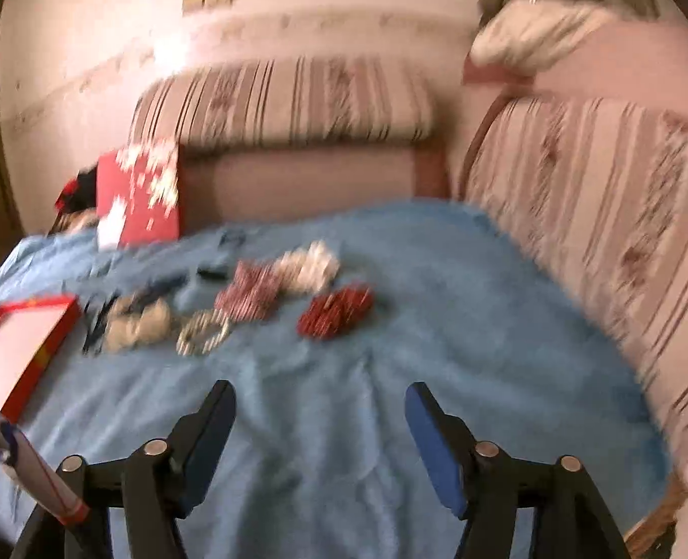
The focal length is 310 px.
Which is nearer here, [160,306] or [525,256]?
[160,306]

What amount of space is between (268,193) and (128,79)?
0.722 m

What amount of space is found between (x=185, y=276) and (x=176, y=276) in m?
0.024

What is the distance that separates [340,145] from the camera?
659mm

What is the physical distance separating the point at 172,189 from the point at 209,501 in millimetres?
594

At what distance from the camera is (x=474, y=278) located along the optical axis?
44.7 cm

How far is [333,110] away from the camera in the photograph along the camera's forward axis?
1.977 ft

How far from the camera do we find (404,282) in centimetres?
43.9

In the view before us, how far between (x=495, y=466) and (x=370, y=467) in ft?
0.586

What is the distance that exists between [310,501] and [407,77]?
840 millimetres

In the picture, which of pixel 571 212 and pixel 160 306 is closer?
pixel 160 306

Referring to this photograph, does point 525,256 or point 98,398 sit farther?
point 525,256

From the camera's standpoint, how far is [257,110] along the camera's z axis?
595mm

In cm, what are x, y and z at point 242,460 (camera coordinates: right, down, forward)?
(-8.0, 14.5, 21.0)

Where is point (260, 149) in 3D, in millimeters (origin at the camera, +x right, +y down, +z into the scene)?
(-184, -297, 645)

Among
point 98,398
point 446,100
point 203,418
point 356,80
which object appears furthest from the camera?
point 446,100

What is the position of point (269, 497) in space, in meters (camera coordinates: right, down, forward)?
(-0.053, 0.160, 0.184)

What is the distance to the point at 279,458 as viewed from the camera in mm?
216

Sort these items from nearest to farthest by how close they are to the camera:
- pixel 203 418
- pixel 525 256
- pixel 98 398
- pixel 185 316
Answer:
pixel 203 418 < pixel 98 398 < pixel 185 316 < pixel 525 256

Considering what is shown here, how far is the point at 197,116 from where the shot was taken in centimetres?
58.2

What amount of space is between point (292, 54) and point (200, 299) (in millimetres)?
773

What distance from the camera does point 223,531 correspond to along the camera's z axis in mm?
153

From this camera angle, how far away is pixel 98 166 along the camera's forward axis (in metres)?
0.524
